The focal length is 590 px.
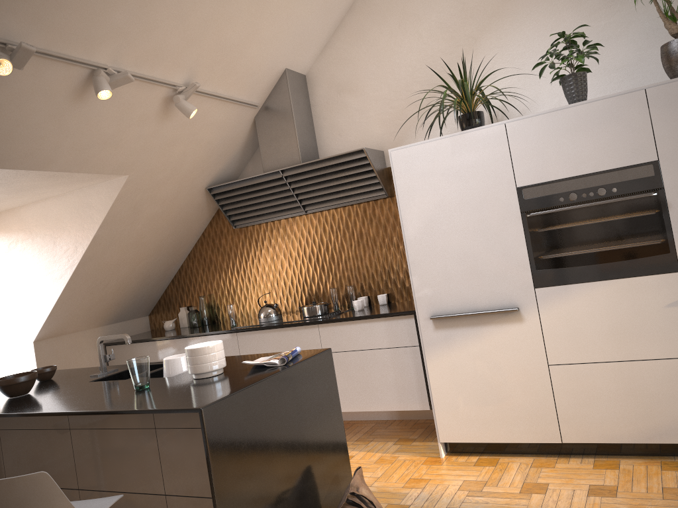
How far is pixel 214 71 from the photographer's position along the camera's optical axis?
412cm

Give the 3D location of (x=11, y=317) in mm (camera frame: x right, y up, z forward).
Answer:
(-2750, -746, 4927)

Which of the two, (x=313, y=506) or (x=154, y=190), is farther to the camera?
(x=154, y=190)

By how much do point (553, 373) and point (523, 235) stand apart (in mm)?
811

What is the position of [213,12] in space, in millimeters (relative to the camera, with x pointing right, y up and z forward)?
(-799, 1377, 3734)

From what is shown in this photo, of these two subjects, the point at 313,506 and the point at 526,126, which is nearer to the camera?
the point at 313,506

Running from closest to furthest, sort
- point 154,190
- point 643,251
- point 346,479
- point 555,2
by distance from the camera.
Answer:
point 346,479 → point 643,251 → point 555,2 → point 154,190

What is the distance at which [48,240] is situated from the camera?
15.3ft

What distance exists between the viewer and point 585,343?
3.30 m

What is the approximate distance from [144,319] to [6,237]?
1.51 meters

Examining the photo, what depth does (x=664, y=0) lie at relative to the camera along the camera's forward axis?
3.37 metres

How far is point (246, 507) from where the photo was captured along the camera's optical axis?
2261 mm

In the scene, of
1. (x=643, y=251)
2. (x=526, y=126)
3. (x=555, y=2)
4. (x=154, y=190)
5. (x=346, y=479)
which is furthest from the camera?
(x=154, y=190)

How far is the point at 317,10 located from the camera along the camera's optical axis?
448 cm

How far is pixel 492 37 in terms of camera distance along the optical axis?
423cm

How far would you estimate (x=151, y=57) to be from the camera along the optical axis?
11.9 feet

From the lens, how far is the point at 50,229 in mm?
4649

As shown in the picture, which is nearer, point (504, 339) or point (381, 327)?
point (504, 339)

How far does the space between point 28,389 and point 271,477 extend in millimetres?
1561

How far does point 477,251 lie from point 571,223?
0.55 metres

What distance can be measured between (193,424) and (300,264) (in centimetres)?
254

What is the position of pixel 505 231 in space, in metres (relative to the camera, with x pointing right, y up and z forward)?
(0.99, -0.02, 3.48)

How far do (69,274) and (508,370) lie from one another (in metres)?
3.32
